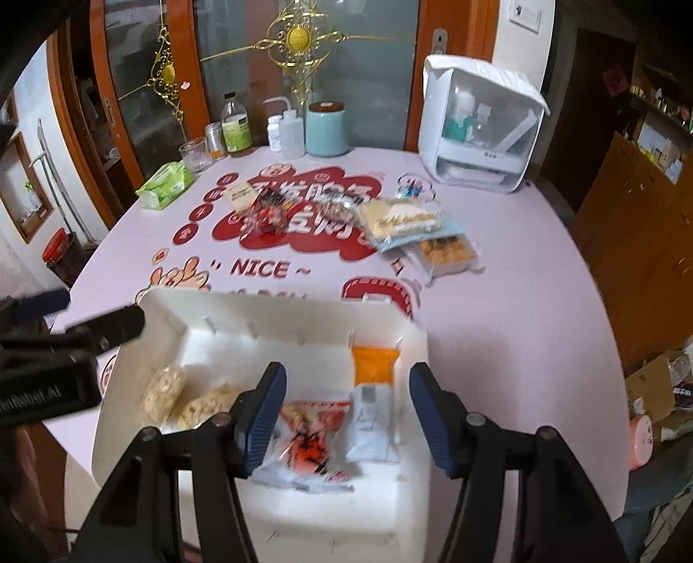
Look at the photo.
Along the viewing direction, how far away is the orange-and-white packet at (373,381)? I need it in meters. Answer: around 0.263m
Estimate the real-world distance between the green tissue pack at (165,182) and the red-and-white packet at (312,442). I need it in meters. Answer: around 0.648m
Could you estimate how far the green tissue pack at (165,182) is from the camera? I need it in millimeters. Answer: around 488mm
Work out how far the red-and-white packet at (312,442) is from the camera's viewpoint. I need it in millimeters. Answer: around 194mm
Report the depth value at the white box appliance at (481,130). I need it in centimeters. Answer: around 42.2cm
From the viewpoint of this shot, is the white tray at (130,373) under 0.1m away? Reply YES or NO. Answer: NO
